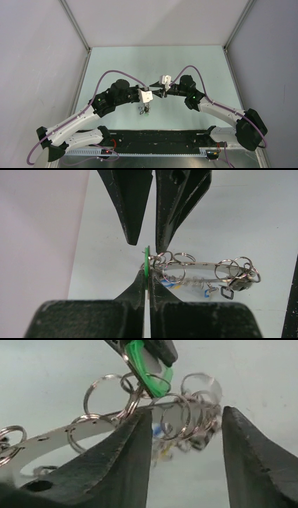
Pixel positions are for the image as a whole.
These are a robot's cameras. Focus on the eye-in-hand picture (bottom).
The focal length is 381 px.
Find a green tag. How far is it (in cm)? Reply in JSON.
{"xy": [144, 368], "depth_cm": 13.3}
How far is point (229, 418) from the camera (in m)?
0.125
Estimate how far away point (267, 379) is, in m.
0.483
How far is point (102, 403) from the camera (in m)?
0.407
